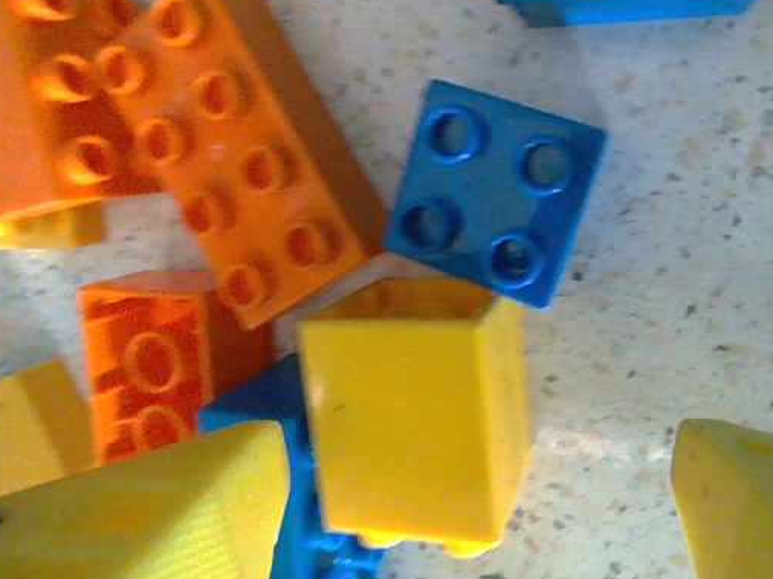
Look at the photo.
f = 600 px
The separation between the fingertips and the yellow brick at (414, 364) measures 1.7 centimeters.
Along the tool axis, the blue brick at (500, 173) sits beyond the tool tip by 2.4 centimeters.
